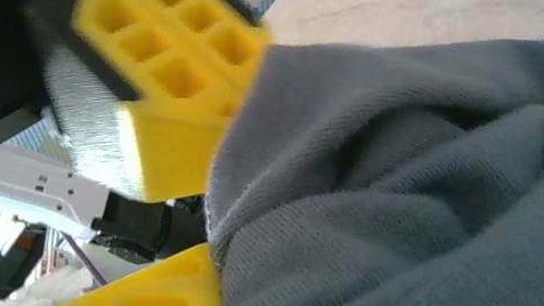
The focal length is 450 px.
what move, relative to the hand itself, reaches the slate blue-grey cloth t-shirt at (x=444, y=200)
Right by 1.3 inches; up by 1.0 inches; back by 0.4 inches.

